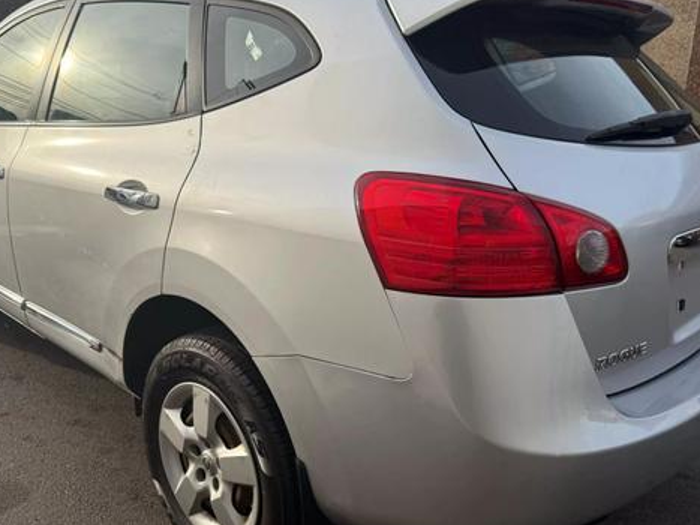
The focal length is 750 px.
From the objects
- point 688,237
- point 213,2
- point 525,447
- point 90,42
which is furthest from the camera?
point 90,42

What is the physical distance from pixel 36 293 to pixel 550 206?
2.10 meters

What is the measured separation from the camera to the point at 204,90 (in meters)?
2.19

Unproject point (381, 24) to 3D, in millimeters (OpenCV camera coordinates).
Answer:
(77, -589, 1847)

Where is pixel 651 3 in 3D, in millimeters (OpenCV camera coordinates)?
(908, -781, 2288)

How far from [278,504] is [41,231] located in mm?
1434

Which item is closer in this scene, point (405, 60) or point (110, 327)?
point (405, 60)

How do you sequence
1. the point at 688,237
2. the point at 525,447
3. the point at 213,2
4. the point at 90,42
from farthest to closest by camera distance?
the point at 90,42 > the point at 213,2 > the point at 688,237 > the point at 525,447

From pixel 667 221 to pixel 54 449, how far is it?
2.38 metres

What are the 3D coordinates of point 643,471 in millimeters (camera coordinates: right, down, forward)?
(687, 489, 1787)

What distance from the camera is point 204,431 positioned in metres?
2.12

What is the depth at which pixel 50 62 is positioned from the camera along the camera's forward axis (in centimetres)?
285

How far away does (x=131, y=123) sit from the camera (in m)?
2.37

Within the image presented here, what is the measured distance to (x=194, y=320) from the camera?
7.33 feet

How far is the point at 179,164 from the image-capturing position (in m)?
2.13

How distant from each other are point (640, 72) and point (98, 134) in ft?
5.76

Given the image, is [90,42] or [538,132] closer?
[538,132]

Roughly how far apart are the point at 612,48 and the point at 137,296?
1.63 metres

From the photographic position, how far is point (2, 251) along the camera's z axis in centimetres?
303

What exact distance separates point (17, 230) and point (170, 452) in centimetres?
118

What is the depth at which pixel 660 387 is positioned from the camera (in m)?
1.88

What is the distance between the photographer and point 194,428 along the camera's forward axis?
2.16m

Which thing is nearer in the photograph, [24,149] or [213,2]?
[213,2]
